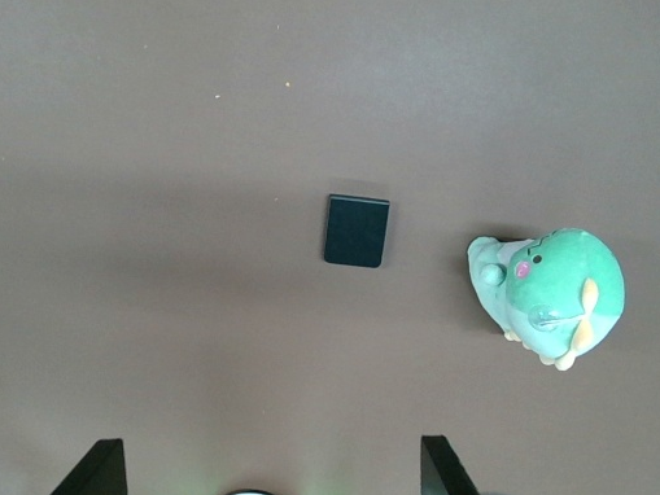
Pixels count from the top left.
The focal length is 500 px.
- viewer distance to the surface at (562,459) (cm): 69.1
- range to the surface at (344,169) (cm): 60.4
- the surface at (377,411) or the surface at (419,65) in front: surface at (419,65)
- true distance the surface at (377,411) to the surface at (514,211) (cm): 31.5
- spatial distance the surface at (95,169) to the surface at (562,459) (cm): 72.7
